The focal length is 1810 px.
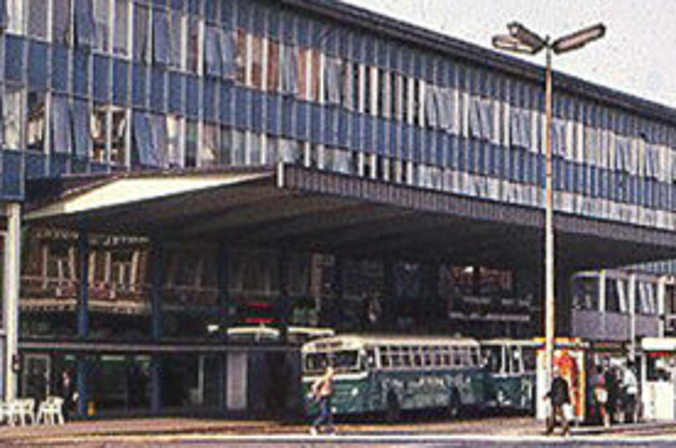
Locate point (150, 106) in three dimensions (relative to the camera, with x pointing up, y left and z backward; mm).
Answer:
(4095, 6527, -62891)

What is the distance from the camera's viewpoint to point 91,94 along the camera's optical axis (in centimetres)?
6022

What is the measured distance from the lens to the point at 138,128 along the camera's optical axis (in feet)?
204

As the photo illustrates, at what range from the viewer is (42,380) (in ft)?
191

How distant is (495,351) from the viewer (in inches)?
2613

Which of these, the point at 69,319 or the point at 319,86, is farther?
the point at 319,86

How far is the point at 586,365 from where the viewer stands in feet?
178

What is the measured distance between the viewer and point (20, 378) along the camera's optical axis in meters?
56.8

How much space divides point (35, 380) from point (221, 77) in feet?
47.9

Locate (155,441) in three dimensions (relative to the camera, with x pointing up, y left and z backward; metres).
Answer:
(-5.54, 4.64, -45.85)

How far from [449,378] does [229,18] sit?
15823 mm

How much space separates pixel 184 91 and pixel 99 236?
23.7 ft

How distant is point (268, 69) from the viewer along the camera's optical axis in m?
69.3

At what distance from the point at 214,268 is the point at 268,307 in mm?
3554

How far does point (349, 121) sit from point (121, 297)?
651 inches

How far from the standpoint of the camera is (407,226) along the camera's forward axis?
2572 inches

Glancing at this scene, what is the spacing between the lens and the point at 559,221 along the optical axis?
6523cm

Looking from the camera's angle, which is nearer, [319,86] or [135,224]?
[135,224]

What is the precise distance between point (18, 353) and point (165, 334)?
8.23 meters

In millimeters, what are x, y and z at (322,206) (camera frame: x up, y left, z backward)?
(553, 517, -58419)
